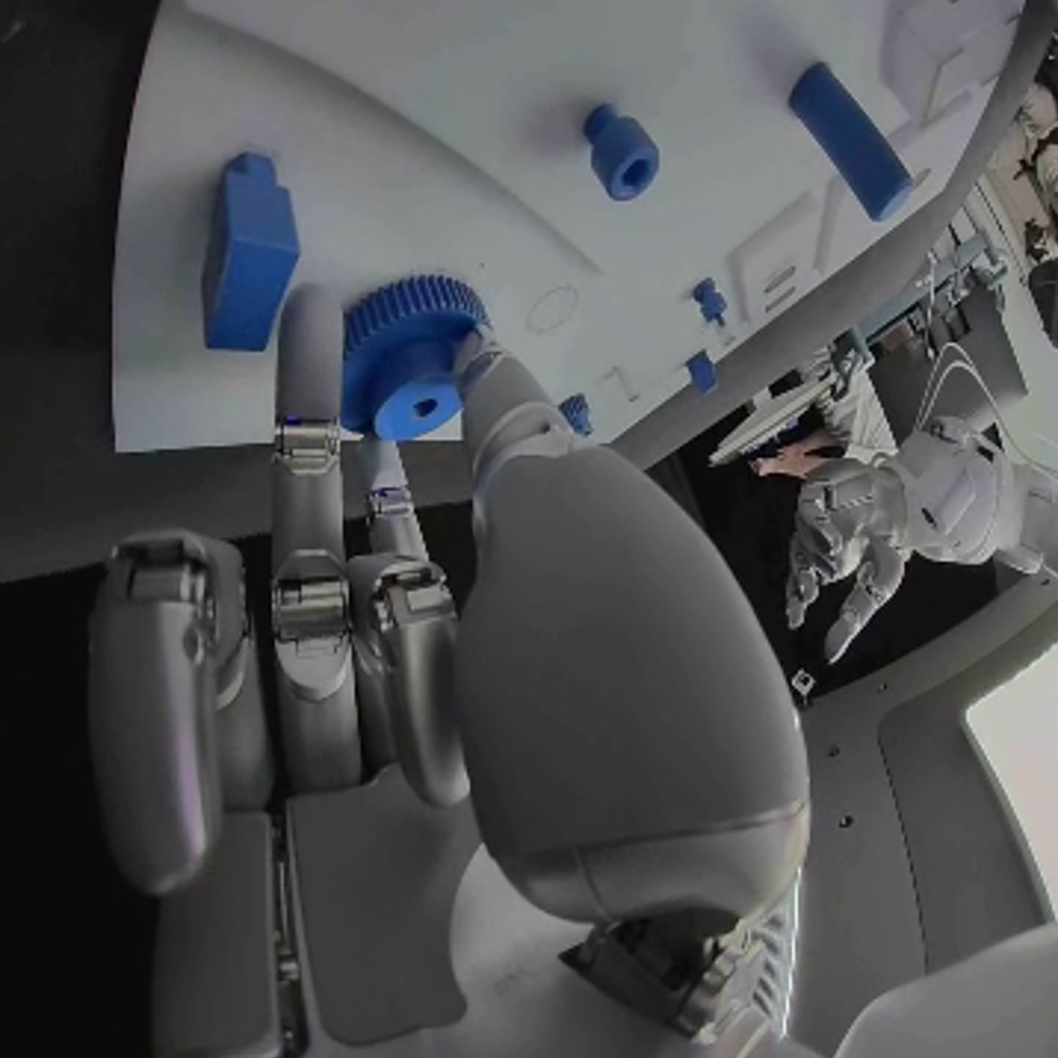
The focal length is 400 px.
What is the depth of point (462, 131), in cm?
6.7
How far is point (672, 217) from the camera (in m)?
0.12
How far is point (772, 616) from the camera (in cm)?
246.6
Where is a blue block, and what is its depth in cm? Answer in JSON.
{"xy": [246, 246], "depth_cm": 5.1}
